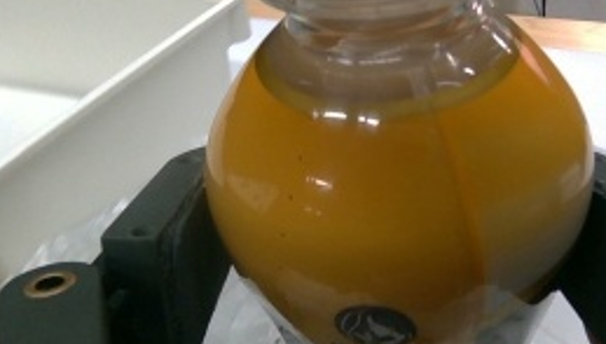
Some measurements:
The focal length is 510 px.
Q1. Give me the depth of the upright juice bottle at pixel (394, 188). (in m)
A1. Approx. 0.063 m.

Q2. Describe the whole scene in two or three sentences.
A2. A clear, rounded bottle of orange-yellow liquid stands between two dark gripper jaws, with a dark round emblem low on its front. Behind it to the left is a white bin or tray, and some crinkled, whitish translucent material lies around the base. A bit of wood-toned surface shows at the top right.

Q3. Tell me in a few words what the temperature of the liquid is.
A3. Can't tell from the photo.

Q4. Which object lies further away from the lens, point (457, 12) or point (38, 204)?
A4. Point (38, 204).

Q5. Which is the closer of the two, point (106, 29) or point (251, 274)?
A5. Point (251, 274).

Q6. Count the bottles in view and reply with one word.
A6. One

